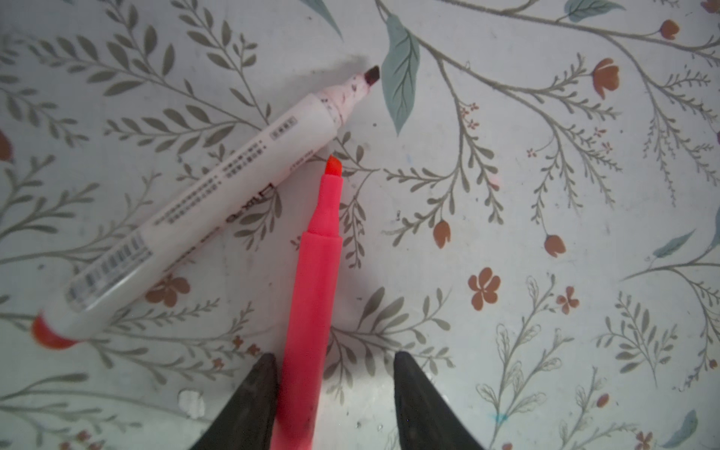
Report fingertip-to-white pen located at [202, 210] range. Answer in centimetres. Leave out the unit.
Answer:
7.0
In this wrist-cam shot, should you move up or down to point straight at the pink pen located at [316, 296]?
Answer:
up
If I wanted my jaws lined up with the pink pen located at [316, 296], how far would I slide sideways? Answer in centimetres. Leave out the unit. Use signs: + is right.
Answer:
-0.7
